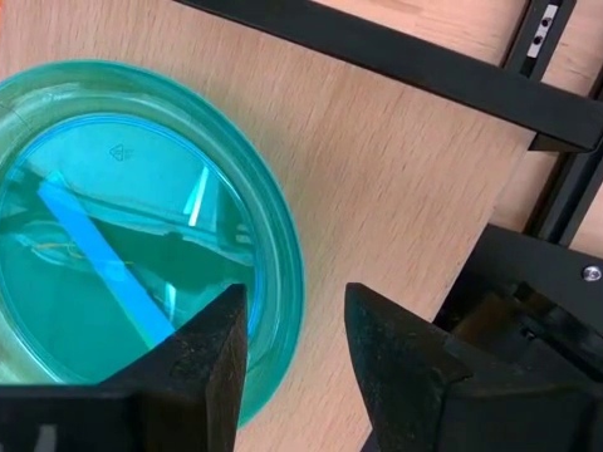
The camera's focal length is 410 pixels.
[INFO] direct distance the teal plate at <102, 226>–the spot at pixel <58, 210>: 20 millimetres
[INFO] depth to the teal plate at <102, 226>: 158 millimetres
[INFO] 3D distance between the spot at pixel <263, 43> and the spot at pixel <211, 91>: 25 millimetres
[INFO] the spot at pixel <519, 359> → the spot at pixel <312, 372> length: 79 millimetres
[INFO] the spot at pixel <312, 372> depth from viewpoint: 177 millimetres
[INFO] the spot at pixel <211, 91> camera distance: 151 millimetres
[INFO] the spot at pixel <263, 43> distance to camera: 145 millimetres
